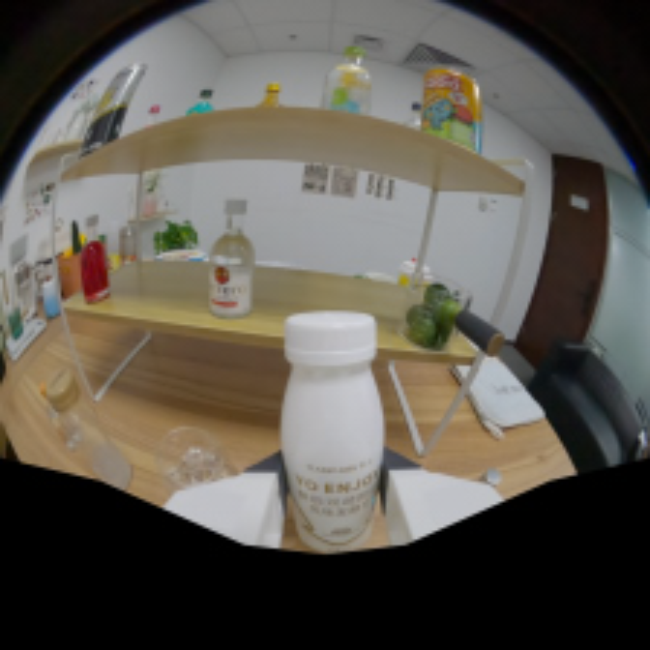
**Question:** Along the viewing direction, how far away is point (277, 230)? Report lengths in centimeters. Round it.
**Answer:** Point (277, 230) sits about 187 centimeters away.

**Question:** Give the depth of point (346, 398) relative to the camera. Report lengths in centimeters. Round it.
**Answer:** Looks like 9 centimeters.

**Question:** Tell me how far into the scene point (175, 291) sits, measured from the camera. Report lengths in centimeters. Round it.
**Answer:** Depth: 24 centimeters.

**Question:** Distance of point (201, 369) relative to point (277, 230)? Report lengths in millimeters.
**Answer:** It comes to 1725 millimeters.

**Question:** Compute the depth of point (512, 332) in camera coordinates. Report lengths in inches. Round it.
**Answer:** It's 94 inches away.

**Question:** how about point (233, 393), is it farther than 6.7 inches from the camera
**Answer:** yep

